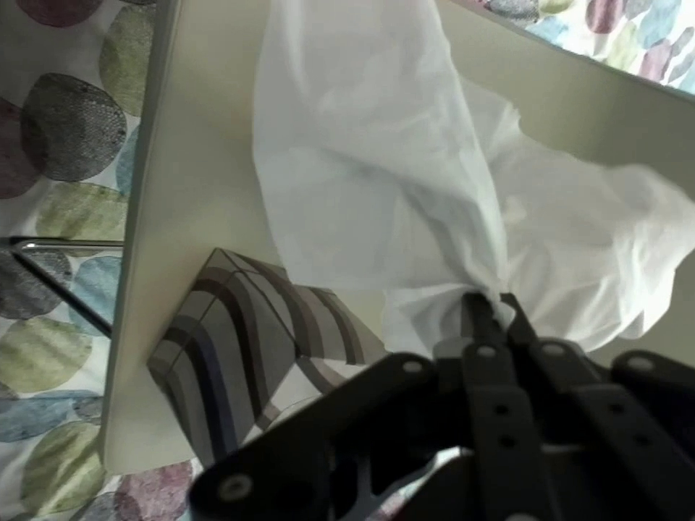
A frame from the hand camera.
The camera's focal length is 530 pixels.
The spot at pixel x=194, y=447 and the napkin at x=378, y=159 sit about 27.5 cm from each other.
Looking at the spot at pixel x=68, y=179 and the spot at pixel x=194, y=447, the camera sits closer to the spot at pixel x=194, y=447.
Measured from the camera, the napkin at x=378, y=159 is 15.9 cm away.
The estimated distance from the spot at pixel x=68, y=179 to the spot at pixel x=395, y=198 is 71.6 cm.
